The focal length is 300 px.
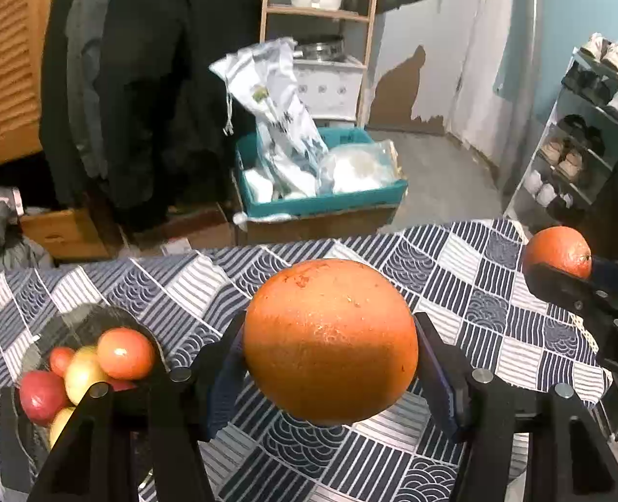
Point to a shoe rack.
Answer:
(585, 139)

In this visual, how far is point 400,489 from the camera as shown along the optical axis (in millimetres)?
218

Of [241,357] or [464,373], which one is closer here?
[464,373]

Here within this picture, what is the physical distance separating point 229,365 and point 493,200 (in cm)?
158.8

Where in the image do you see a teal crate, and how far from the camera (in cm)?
(324, 201), 57.8 cm

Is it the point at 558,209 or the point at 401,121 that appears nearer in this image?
the point at 558,209

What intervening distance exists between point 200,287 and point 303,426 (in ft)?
0.687

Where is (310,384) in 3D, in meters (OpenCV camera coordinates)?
(0.000, 0.038, 0.080)

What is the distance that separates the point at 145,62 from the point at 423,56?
5.173ft

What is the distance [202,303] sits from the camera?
0.352m

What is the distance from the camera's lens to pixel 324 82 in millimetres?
695

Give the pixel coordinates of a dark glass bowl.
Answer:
(68,323)

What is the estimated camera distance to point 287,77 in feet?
1.909

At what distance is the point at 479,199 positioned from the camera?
129.7cm

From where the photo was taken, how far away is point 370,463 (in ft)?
0.814

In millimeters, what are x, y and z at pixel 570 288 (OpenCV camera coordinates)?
(130, 21, 107)

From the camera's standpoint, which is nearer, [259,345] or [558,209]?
[259,345]

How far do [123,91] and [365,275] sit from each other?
538 mm

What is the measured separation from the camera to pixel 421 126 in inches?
68.21

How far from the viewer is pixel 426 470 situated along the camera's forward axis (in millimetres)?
232
